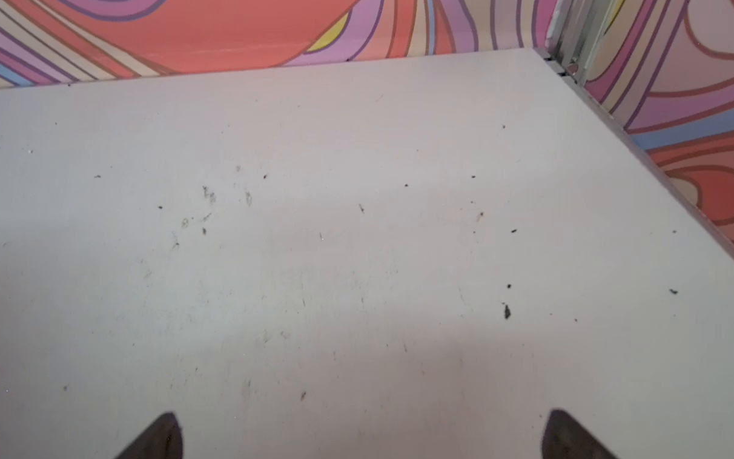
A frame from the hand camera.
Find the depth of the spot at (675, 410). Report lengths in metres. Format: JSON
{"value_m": 0.185}

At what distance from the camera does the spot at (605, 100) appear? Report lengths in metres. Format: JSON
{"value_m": 0.416}

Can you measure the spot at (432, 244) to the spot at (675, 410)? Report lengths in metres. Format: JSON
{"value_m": 0.128}

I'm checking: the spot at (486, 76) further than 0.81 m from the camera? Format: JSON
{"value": false}

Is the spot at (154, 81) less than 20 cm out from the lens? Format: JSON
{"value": false}

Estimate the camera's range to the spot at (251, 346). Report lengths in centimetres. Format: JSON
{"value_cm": 19.9}

